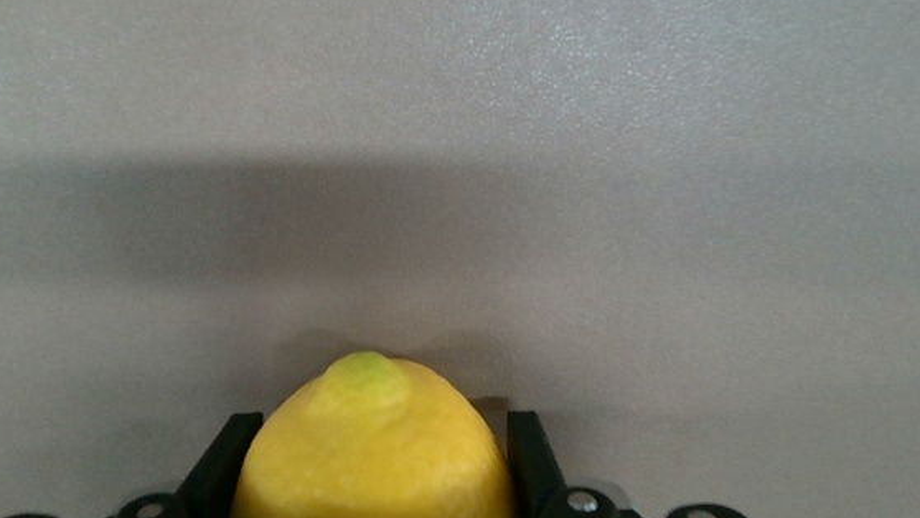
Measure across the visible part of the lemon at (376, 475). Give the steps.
True size ≈ 5.3 cm
Endpoints: (241, 475), (508, 475)
Size in pixels = 508 - 241 = 267 px
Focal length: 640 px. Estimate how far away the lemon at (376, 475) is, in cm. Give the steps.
Depth = focal length * true size / size in pixels = 640 * 5.3 / 267 = 12.7 cm
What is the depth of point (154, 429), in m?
0.165
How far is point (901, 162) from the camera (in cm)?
15.4
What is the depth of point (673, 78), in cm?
15.2
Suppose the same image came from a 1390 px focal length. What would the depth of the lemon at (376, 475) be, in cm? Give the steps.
Depth = focal length * true size / size in pixels = 1390 * 5.3 / 267 = 27.6 cm
